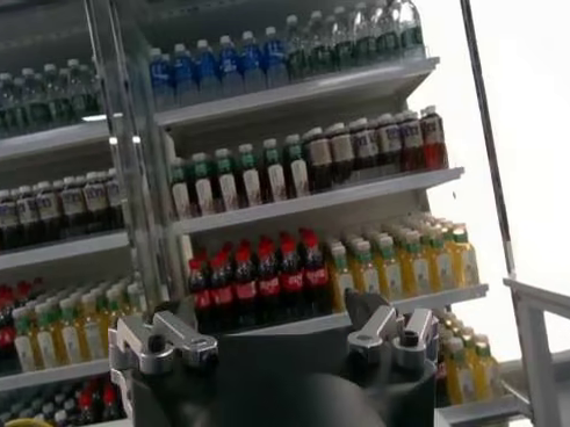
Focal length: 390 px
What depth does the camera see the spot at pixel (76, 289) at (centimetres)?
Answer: Roughly 125.9 centimetres.
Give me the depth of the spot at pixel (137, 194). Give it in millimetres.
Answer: I'd estimate 1021 millimetres.
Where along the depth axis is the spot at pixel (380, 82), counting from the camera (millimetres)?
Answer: Roughly 1239 millimetres.
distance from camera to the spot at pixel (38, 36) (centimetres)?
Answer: It's roughly 119.6 centimetres from the lens.
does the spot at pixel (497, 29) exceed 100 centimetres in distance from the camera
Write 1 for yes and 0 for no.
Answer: 1
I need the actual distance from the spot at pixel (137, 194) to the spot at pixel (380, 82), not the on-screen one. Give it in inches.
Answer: About 32.1 inches.
